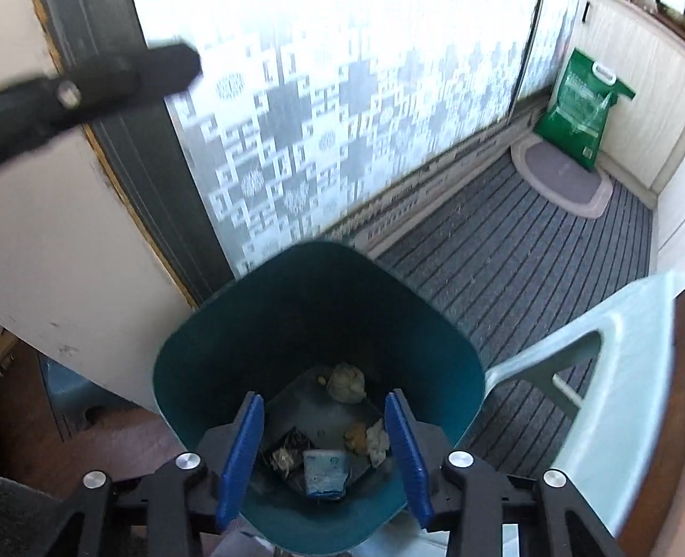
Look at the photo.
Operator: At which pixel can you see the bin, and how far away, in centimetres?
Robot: (229,337), 30.7 cm
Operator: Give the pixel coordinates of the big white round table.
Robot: No big white round table in view, so I can't say.
